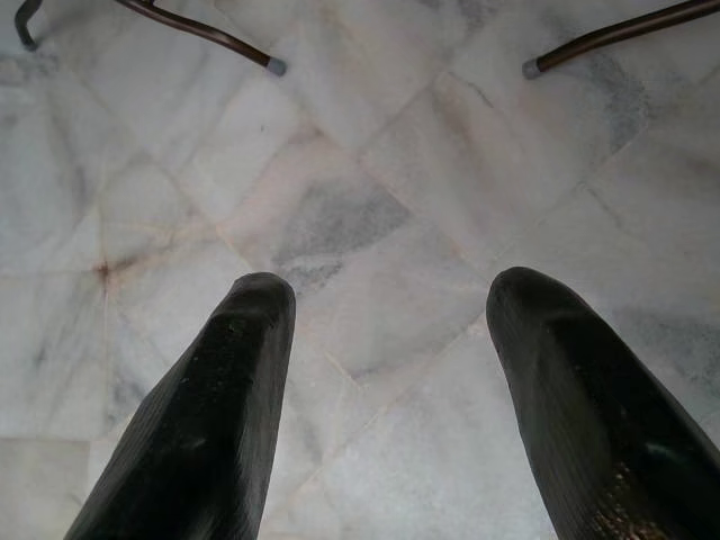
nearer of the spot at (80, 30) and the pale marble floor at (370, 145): the pale marble floor at (370, 145)
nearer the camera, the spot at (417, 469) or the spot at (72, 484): the spot at (417, 469)
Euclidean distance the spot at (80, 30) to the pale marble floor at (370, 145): 709mm
